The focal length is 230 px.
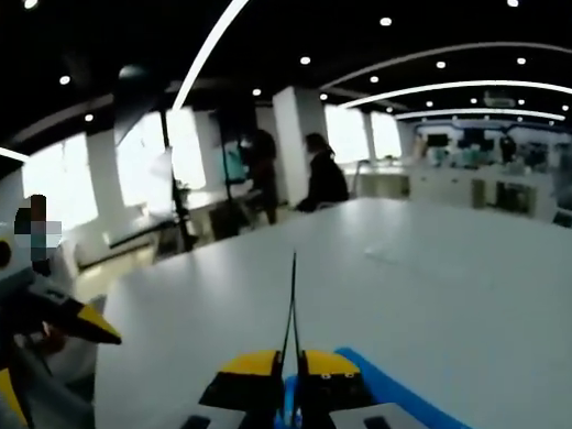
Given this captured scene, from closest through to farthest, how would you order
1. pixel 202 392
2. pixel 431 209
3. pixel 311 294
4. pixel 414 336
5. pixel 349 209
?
1. pixel 202 392
2. pixel 414 336
3. pixel 311 294
4. pixel 431 209
5. pixel 349 209

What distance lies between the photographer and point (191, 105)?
3.726 m

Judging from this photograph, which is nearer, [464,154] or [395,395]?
[395,395]

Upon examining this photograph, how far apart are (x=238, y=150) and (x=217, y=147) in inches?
8.86

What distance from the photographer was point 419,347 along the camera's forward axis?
0.695ft

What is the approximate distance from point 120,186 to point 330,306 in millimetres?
4187

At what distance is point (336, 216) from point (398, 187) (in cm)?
243.4

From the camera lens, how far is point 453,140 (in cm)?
423.7

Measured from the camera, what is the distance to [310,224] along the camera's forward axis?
2.658 ft

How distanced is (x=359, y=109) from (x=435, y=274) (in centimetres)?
580.9

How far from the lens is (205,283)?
1.550 feet

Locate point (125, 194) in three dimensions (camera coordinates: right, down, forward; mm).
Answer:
(-2752, -416, 3332)

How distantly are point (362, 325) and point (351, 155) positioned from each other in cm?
534.3

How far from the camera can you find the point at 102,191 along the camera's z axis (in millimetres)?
3095

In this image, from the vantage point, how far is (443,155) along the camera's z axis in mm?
4255

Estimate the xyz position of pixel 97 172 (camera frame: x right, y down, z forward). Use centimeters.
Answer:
(-322.8, -82.2, 299.7)

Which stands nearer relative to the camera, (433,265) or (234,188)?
(433,265)

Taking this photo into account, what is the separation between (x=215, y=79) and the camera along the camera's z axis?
3.255 meters

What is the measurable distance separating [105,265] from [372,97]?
6.274m

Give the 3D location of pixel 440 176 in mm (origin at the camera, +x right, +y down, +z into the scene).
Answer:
(1668, -451, 2110)

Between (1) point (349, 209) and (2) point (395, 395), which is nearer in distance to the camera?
(2) point (395, 395)

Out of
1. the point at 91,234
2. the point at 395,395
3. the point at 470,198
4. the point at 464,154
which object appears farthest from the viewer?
the point at 464,154

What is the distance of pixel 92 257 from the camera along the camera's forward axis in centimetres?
302.9
